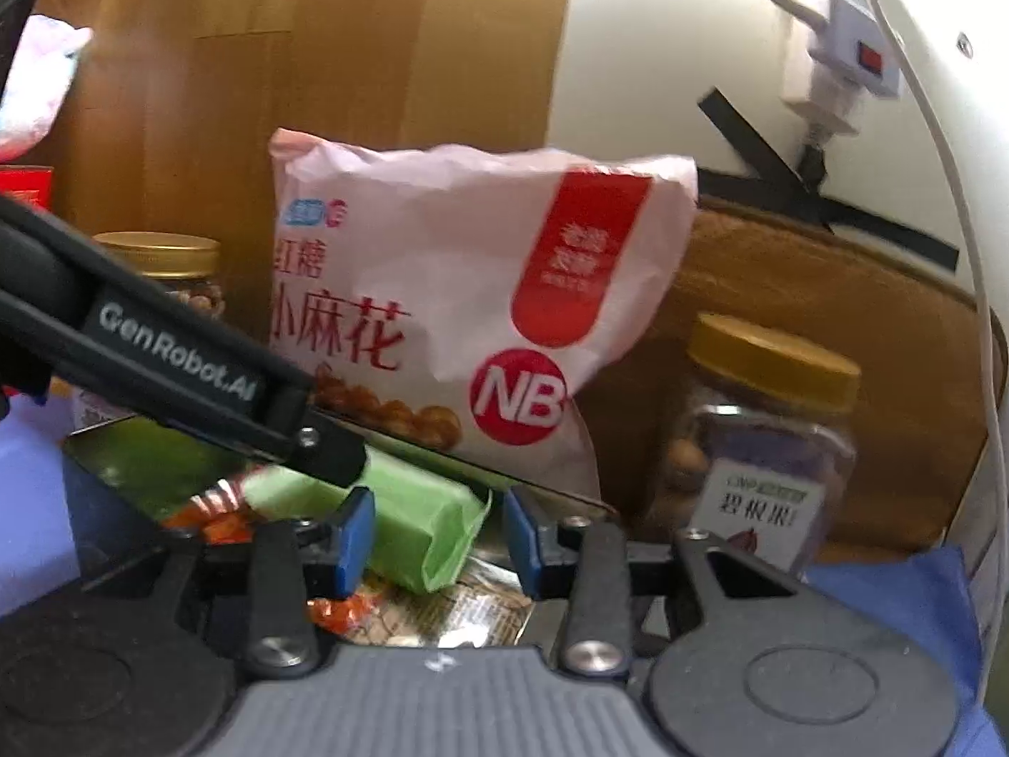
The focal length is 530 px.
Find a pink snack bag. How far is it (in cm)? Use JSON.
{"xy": [452, 292], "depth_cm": 24.3}
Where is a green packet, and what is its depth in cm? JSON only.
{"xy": [429, 518], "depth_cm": 18.4}
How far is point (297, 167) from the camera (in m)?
0.283
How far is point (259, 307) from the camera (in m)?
0.350
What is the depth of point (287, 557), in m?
0.080
